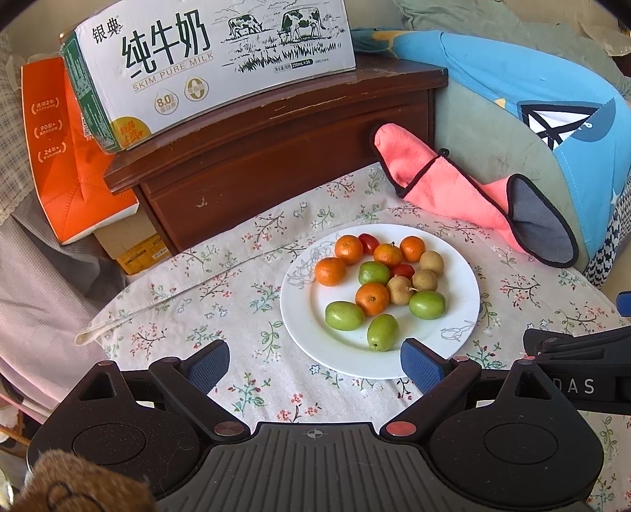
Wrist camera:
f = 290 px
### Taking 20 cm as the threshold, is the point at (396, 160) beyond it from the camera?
yes

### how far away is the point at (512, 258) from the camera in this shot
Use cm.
Roughly 30.7 cm.

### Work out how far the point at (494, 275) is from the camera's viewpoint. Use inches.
Depth: 11.5 in.

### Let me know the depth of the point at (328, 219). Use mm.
Estimated at 392 mm.

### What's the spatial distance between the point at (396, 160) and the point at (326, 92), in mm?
The distance is about 142 mm.

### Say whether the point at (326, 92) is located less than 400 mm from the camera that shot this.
yes

